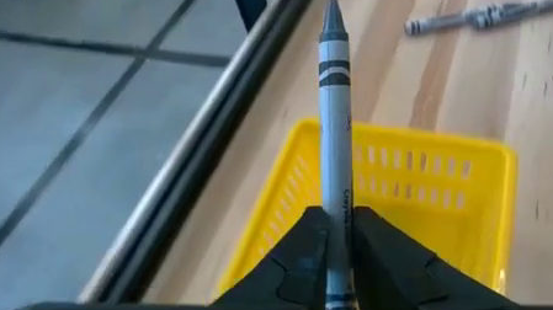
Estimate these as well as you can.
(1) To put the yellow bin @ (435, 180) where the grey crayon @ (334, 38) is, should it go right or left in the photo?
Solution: left
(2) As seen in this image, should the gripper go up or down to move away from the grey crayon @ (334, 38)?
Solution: down
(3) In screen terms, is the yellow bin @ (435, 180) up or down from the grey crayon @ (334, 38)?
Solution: down
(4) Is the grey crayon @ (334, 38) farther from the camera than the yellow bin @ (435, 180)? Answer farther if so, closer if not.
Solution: closer
